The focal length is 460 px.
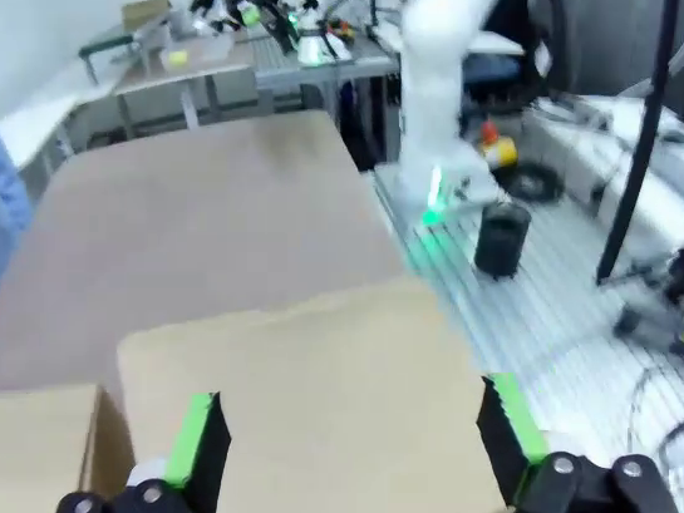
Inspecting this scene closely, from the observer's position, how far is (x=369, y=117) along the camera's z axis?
200.1cm

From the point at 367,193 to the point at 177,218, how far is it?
0.28m

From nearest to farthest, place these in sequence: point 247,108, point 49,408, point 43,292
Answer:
point 49,408 < point 43,292 < point 247,108

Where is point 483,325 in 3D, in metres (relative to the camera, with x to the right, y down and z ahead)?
(0.213, 0.102, 0.655)

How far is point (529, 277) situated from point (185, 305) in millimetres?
551

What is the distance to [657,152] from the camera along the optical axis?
2.753 feet

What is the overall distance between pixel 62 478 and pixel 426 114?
751 mm

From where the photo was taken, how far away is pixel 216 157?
0.79 metres

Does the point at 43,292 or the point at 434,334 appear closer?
the point at 434,334

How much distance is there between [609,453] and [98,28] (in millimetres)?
3312

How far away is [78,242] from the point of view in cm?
60.8

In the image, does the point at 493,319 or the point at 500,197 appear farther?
the point at 500,197

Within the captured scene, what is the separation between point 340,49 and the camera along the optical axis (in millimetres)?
1770

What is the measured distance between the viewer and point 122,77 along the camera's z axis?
164.5 centimetres

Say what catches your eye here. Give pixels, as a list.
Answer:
- box lid (304,386)

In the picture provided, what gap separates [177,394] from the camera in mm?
329

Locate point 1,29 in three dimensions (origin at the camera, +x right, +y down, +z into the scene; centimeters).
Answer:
(-183.2, -127.6, 175.8)

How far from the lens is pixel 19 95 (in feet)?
6.61
